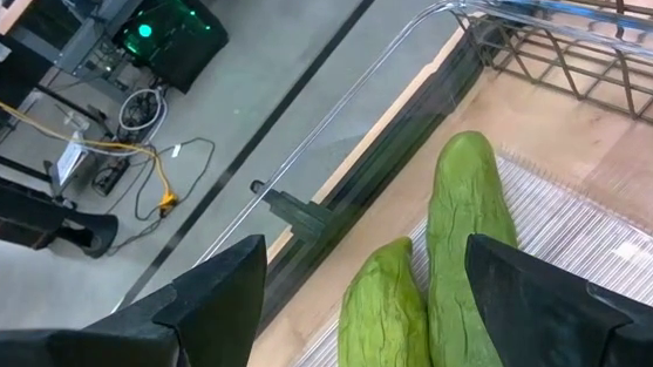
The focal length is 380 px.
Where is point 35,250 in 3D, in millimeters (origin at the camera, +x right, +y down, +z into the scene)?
(-2024, 465, 2631)

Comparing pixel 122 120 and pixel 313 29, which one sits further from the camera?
pixel 122 120

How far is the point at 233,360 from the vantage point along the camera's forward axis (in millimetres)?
81

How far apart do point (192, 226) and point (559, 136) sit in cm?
176.7

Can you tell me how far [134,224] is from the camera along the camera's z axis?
207.4 cm

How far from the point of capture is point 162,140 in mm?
2301

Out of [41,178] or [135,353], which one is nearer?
[135,353]

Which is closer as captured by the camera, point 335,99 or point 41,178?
point 335,99

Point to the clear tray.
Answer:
(620,265)

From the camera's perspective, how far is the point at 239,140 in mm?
1879

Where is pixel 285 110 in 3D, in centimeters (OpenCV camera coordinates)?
(-19.2, -34.0, 178.9)

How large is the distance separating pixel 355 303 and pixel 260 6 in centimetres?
248.8

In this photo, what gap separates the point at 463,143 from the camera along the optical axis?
0.201 m

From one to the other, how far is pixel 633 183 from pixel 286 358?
0.219 meters

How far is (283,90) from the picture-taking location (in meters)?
1.858

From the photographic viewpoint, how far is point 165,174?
83.49 inches

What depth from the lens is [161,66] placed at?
227.0 cm

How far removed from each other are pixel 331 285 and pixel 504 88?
172mm
